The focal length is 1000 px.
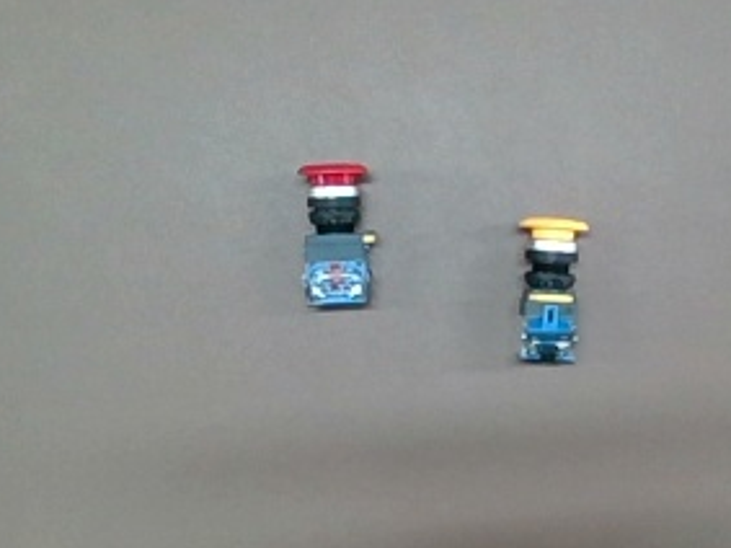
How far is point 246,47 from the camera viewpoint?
58.6cm

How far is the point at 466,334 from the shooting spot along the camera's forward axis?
578 mm

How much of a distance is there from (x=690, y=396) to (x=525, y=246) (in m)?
0.131

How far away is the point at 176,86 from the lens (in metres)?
0.589

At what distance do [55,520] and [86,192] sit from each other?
0.193 meters

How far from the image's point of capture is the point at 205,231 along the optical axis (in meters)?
0.589

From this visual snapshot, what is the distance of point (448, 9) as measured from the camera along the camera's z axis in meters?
0.577

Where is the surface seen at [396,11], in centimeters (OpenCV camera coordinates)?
(1.9, -14.6, 57.9)

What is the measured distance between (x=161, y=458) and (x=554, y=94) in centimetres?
31.0

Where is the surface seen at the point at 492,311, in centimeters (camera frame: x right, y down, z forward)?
(7.4, 2.2, 57.7)

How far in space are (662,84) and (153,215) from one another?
0.300 metres

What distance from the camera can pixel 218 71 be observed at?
0.587 meters

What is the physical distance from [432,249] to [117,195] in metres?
0.182

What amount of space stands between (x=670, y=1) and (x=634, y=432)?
248 mm

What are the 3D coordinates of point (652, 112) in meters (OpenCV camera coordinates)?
(0.164, -0.092, 0.569)

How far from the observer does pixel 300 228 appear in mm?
585

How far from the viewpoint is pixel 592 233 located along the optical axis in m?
0.572

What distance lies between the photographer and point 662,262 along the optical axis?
22.42 inches
